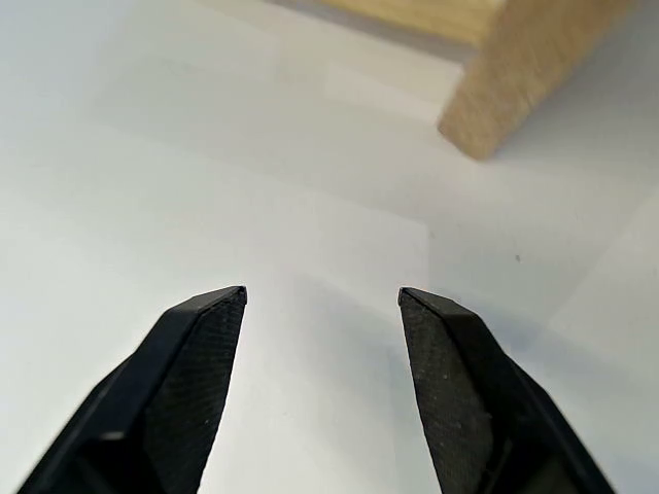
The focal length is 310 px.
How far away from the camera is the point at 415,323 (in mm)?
87

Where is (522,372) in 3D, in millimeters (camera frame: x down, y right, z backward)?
(20, 38, -62)

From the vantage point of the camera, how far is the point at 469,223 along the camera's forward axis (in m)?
0.14

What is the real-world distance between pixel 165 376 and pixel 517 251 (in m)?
0.14

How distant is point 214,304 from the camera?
7.7 centimetres

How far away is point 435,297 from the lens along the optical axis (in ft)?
0.28

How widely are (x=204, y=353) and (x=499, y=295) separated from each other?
121 millimetres

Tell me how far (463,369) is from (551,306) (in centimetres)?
10.2

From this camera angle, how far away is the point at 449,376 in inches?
2.59

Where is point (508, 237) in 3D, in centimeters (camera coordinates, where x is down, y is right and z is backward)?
(-1.5, 8.1, -14.1)

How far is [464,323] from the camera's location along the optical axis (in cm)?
6.9

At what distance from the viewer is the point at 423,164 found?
0.15 metres

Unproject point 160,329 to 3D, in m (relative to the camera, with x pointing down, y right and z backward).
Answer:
(0.013, -0.036, -0.066)

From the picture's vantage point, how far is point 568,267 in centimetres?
13.7

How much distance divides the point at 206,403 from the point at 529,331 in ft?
0.41

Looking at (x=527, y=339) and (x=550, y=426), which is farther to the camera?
(x=527, y=339)

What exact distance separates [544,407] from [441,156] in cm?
12.5

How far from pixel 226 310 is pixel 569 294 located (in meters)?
0.14

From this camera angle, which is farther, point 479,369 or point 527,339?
point 527,339

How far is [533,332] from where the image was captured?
0.13 meters
